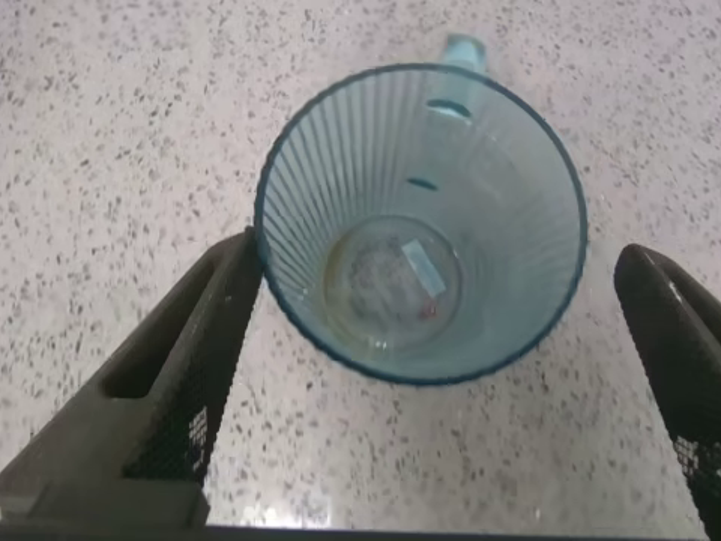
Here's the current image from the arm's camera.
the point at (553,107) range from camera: 246 mm.
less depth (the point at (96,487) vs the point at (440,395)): The point at (96,487).
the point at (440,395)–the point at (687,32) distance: 240 mm.
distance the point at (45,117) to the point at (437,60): 191 mm.
